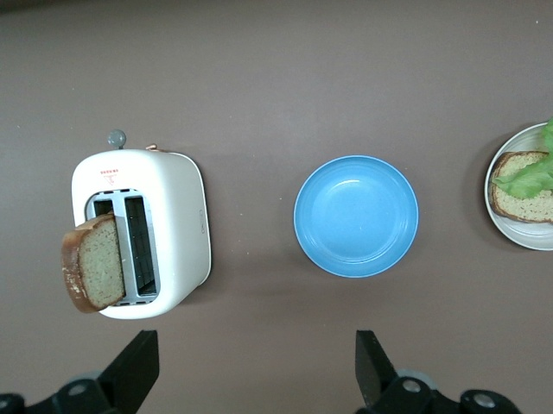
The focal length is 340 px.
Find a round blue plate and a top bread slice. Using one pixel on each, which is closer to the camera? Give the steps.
Round blue plate: at (356, 210), depth ≈ 55.0 cm
Top bread slice: at (91, 258), depth ≈ 37.2 cm
Depths: 37.2 < 55.0
Closer to the camera: top bread slice
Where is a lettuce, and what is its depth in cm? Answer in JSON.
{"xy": [527, 183], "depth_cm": 50.6}
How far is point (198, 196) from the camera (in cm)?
52.9
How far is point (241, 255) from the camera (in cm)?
57.7
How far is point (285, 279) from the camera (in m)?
0.576
